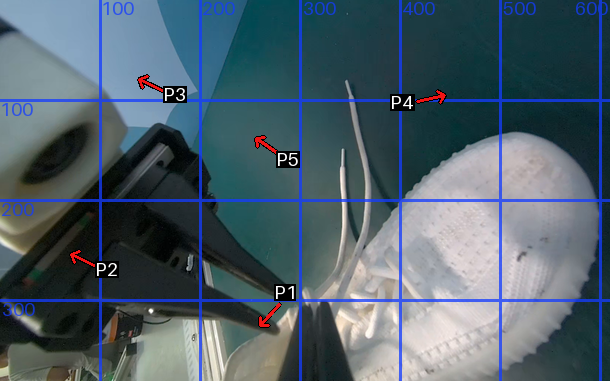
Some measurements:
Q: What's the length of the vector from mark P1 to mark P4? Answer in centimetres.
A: around 17.6 cm
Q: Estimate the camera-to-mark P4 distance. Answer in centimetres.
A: around 17.1 cm
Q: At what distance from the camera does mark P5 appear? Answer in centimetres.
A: around 38.2 cm
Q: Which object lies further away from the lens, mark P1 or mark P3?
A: mark P3
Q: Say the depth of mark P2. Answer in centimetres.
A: around 10.0 cm
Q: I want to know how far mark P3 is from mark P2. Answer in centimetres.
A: around 59.7 cm
